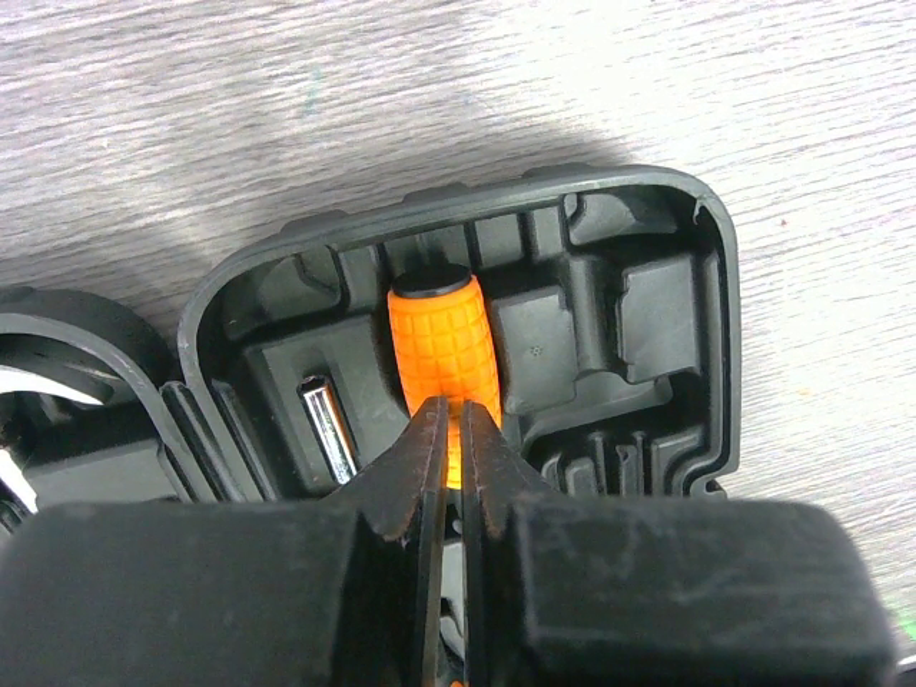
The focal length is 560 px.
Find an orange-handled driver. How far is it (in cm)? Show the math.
Position in the image: (440, 328)
Opposite edges: (402, 385), (495, 368)
Span in the image = √((495 − 402)² + (385 − 368)²) = 95 px
Actual span ≈ 2.5 cm
Distance from the camera = focal length × actual span / span in the image = 560 × 2.5 / 95 = 14.7 cm
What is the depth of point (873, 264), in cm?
19.4
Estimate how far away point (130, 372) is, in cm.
13.2
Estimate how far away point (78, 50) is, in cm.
12.9
